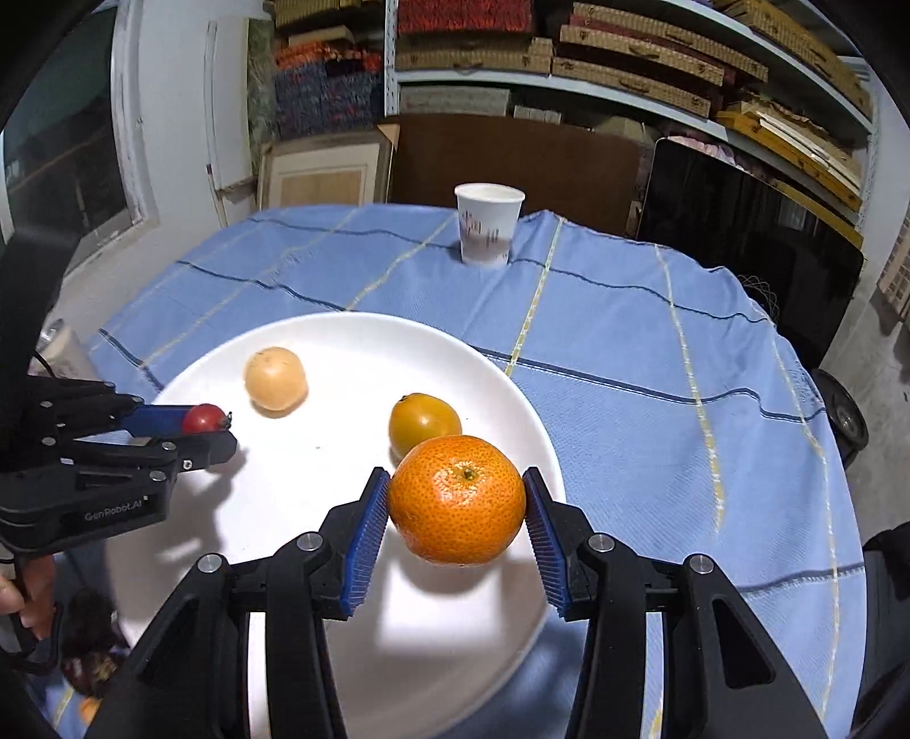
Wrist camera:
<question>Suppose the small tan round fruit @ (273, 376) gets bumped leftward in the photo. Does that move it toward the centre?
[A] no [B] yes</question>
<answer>[A] no</answer>
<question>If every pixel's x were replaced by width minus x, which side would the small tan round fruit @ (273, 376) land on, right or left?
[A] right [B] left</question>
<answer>[A] right</answer>
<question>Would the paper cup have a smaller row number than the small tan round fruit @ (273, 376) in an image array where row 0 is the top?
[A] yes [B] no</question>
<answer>[A] yes</answer>
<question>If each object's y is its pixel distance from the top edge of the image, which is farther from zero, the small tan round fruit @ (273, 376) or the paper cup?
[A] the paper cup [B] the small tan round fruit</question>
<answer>[B] the small tan round fruit</answer>
